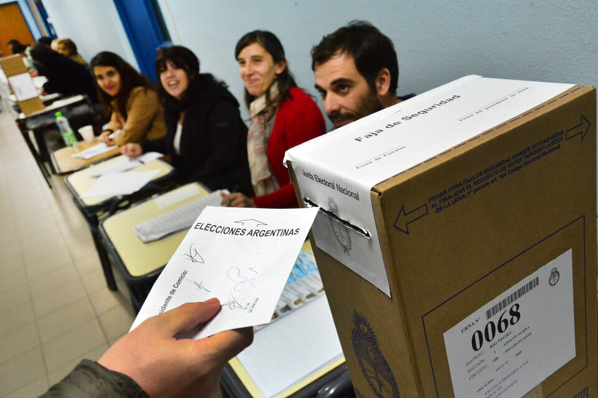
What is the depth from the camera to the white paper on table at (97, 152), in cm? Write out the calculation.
Edges: (72, 156), (116, 146)
Physical size parallel to the image plane ≈ 35.8 cm
Size in the image = √((116 − 72)² + (156 − 146)²) = 45 px
Focal length ≈ 420 px
Depth = focal length × physical size ÷ size in the image = 420 × 35.8 ÷ 45 = 334.1 cm
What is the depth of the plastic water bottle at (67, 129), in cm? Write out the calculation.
Edges: (57, 111), (73, 147)
Physical size parallel to the image plane ≈ 34.5 cm
Size in the image = √((73 − 57)² + (147 − 111)²) = 39 px
Depth = focal length × physical size ÷ size in the image = 420 × 34.5 ÷ 39 = 371.5 cm
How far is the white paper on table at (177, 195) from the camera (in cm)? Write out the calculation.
Edges: (155, 205), (200, 187)
Physical size parallel to the image plane ≈ 23.9 cm
Size in the image = √((200 − 155)² + (205 − 187)²) = 48 px
Depth = focal length × physical size ÷ size in the image = 420 × 23.9 ÷ 48 = 209.1 cm
